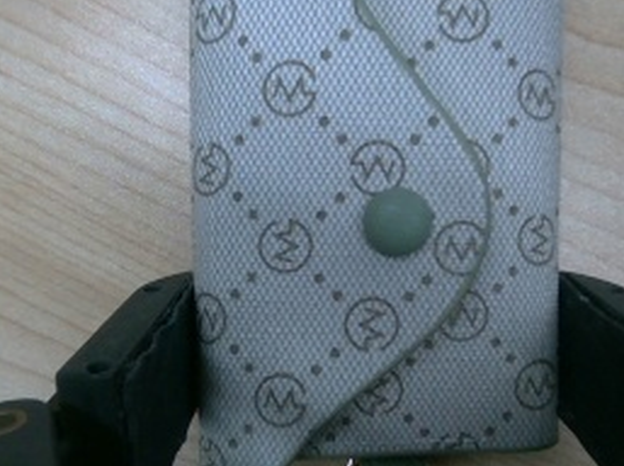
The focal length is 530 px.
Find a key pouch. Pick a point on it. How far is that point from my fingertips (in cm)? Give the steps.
Where the fingertips would meet: at (373, 302), depth ≈ 11.2 cm
Key pouch: at (377, 105), depth ≈ 7.2 cm
Ahead = object depth − fingertip depth = 7.2 − 11.2 = -4.0 cm
Right of the fingertips ≈ -0.3 cm
Down from the fingertips ≈ -2.9 cm
Total distance = √(ahead² + right² + down²) = √((-4.0)² + (-0.3)² + (-2.9)²) = 4.9 cm
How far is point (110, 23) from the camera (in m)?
0.104
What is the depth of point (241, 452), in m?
0.078
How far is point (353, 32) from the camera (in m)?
0.071
